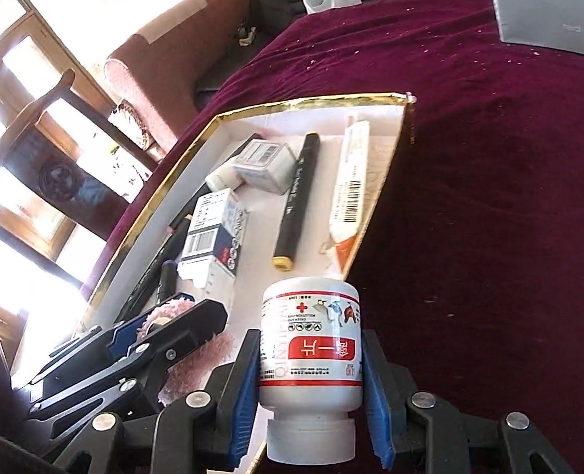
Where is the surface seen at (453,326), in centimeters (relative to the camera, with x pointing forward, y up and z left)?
(16.1, -5.0, -9.2)

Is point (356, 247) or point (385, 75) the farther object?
point (385, 75)

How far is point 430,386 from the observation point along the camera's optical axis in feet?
0.49

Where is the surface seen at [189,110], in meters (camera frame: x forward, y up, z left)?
(1.349, 0.589, 0.476)

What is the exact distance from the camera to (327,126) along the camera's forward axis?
29.8cm

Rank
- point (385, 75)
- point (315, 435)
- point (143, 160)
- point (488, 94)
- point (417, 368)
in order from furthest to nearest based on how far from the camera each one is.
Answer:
point (143, 160)
point (385, 75)
point (488, 94)
point (417, 368)
point (315, 435)

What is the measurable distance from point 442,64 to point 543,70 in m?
0.12

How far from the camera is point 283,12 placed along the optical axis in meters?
1.29

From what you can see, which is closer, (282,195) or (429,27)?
(282,195)

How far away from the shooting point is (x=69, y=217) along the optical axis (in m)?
0.61

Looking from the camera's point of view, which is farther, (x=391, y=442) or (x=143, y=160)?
(x=143, y=160)

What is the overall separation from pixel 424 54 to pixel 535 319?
340mm

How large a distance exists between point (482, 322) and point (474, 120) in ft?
0.61

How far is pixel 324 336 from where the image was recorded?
9.4 centimetres

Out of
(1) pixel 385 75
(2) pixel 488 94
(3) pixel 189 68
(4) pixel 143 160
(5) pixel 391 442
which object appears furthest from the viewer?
(3) pixel 189 68

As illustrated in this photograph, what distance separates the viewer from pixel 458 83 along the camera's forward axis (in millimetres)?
277

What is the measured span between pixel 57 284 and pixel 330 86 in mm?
664

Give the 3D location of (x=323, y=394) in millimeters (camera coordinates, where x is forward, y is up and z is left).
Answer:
(87, -47, -9)

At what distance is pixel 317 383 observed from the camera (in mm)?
88

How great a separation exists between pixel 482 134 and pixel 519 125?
3.9 centimetres

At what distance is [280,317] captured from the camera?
0.10 meters

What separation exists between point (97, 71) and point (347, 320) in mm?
3464

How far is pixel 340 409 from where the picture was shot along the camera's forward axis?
0.288 ft
